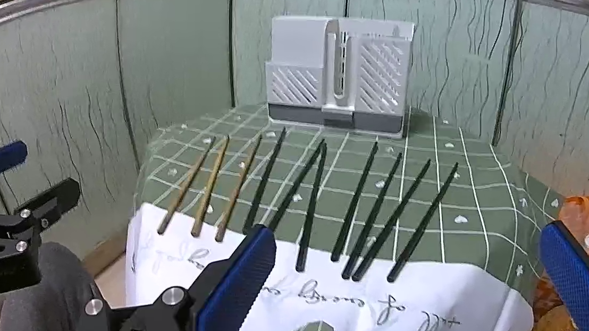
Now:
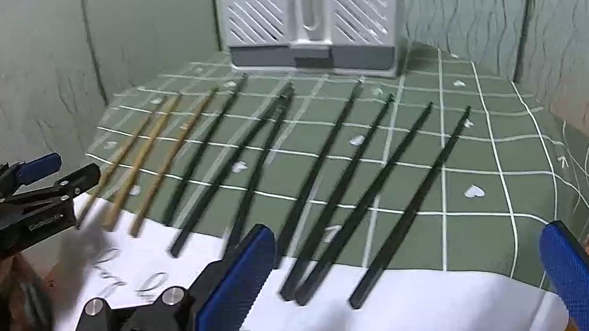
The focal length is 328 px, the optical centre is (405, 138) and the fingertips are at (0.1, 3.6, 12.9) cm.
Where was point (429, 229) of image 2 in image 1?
[432, 240]
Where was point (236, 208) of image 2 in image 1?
[302, 225]
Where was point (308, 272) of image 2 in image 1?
[358, 263]
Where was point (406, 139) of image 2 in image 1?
[413, 185]
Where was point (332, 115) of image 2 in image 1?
[359, 165]
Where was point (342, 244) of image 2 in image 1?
[378, 247]
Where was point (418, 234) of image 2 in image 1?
[425, 242]
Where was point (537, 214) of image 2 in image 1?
[504, 234]
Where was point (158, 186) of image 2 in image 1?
[232, 208]
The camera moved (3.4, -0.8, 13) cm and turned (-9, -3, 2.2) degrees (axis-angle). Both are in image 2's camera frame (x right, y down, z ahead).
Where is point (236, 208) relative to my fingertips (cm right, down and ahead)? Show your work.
Match in image 1: (302, 225)
Lens distortion: too large to triangulate
Depth ≈ 21.2 cm
Right of the camera ≈ -12.3 cm
Down from the camera ≈ 5.1 cm
Offset = (right, down, depth) − fingertips = (-12.3, 5.1, 21.2) − (0.1, 3.6, 12.9) = (-12.4, 1.5, 8.3) cm
Between the fingers? no
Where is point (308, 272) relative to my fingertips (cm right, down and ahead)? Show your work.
Match in image 1: (358, 263)
Lens distortion: too large to triangulate
Depth ≈ 17.8 cm
Right of the camera ≈ -5.8 cm
Down from the camera ≈ 8.0 cm
Offset = (right, down, depth) − fingertips = (-5.8, 8.0, 17.8) − (0.1, 3.6, 12.9) = (-5.9, 4.4, 4.9) cm
Between the fingers? no
